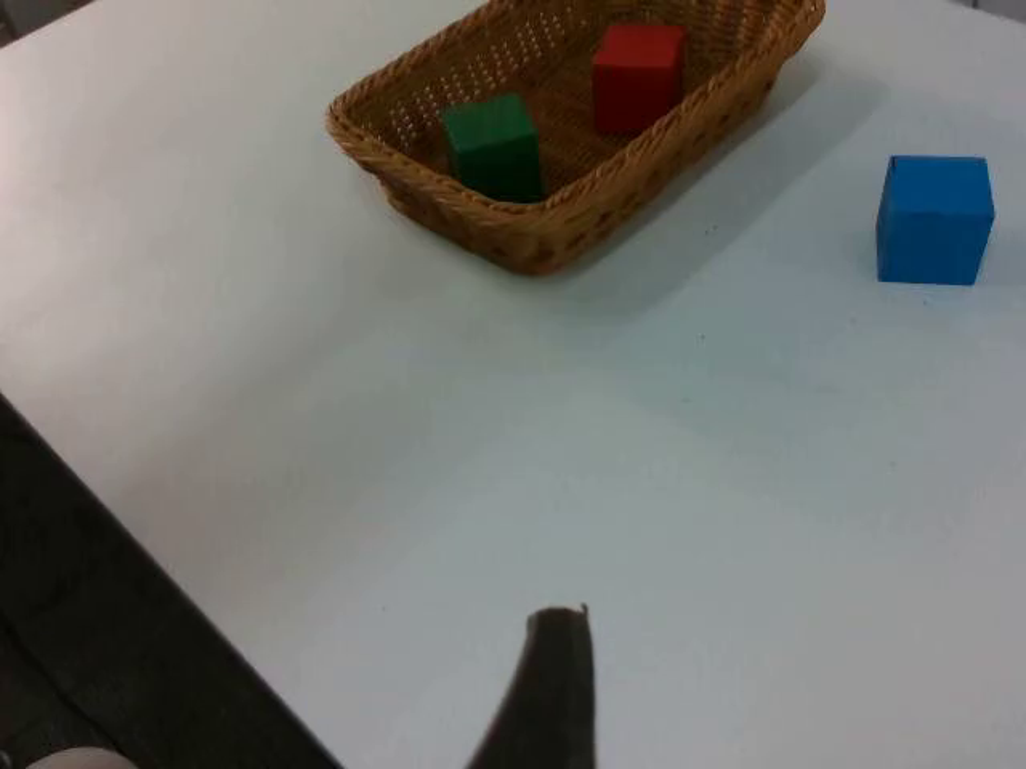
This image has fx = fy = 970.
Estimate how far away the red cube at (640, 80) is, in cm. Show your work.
Actual size ≈ 5.6 cm
Edges: (591, 79), (681, 82)
Size in the image = √((681 − 591)² + (82 − 79)²) = 90 px
Distance = focal length × actual size ÷ size in the image = 970 × 5.6 ÷ 90 = 60.4 cm
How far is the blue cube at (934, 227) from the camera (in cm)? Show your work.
Actual size ≈ 6.8 cm
Edges: (932, 284), (938, 156)
Size in the image = √((938 − 932)² + (284 − 156)²) = 128 px
Distance = focal length × actual size ÷ size in the image = 970 × 6.8 ÷ 128 = 51.5 cm
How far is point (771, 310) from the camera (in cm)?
54.3
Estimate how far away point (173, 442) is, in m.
0.530
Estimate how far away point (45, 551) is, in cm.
137.4
